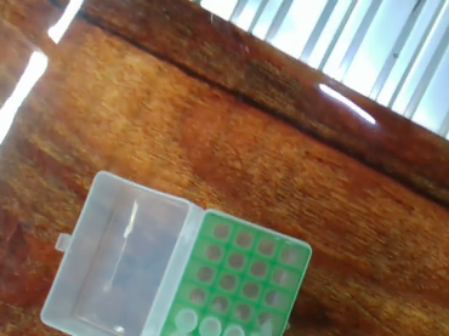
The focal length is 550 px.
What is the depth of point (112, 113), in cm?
53.4
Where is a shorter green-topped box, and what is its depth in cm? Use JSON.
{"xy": [178, 274], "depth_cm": 40.5}
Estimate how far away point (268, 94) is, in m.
0.545
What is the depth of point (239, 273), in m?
0.400
